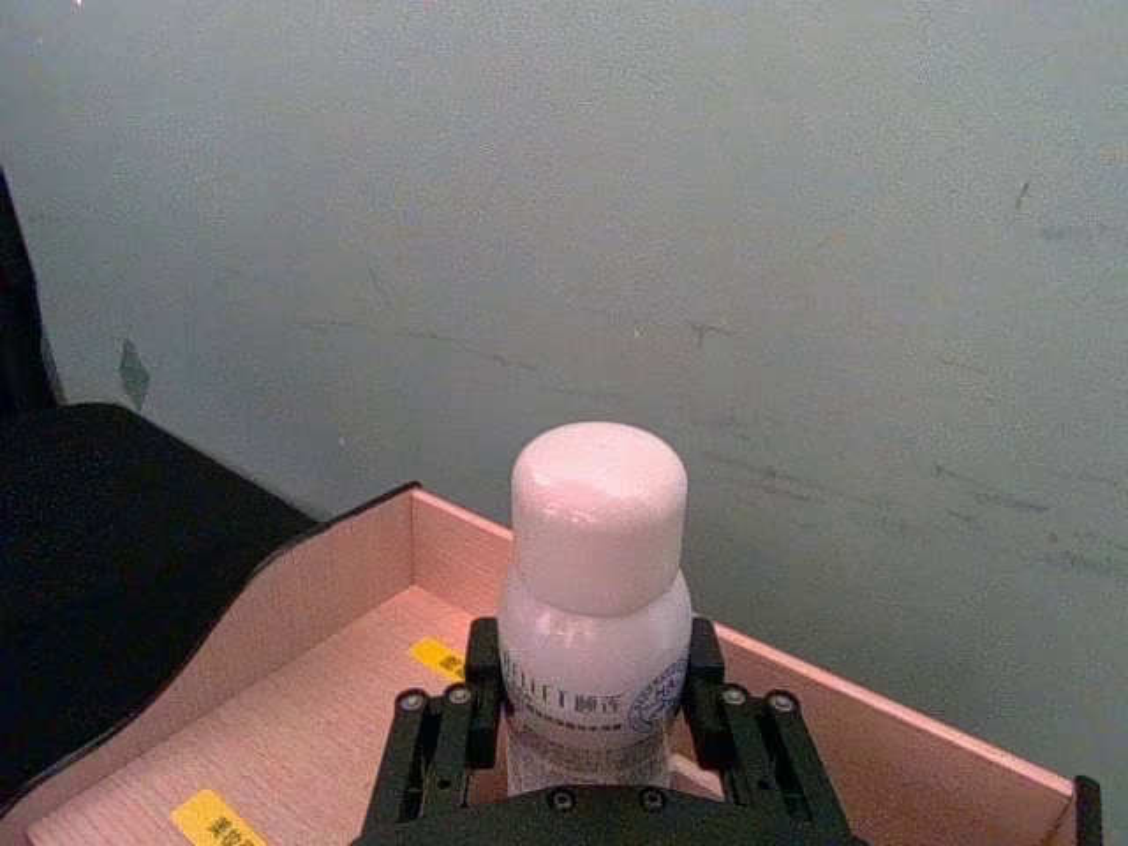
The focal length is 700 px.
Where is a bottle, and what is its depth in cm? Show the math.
Position in the image: (593, 615)
Endpoints: (500, 609), (690, 604)
Apparent size = √((690 − 500)² + (609 − 604)²) = 190 px
True size ≈ 3.8 cm
Depth = focal length × true size / apparent size = 700 × 3.8 / 190 = 14.0 cm
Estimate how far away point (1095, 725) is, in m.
0.260
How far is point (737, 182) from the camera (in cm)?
28.4
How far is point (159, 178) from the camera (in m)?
0.573
